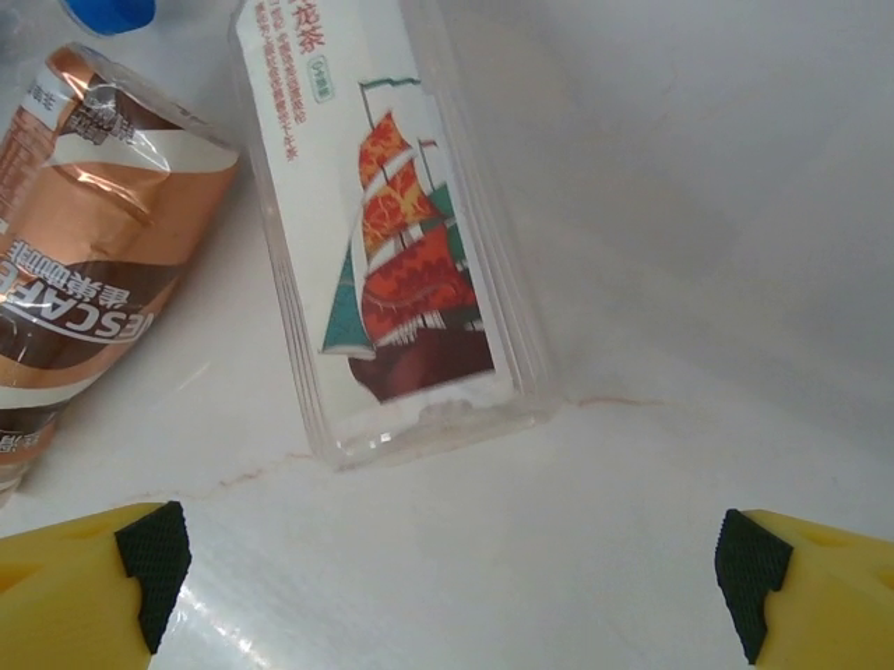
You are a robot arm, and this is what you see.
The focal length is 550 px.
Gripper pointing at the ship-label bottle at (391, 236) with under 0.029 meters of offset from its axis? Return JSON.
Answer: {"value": false}
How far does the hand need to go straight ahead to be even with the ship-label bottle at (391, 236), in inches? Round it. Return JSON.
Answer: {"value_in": 2}
